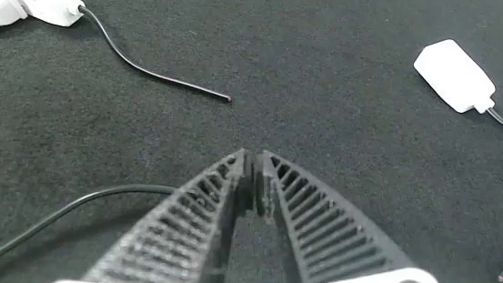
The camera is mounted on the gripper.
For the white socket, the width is 3.4 cm.
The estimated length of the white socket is 5.6 cm.
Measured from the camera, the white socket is 27.2 cm away.
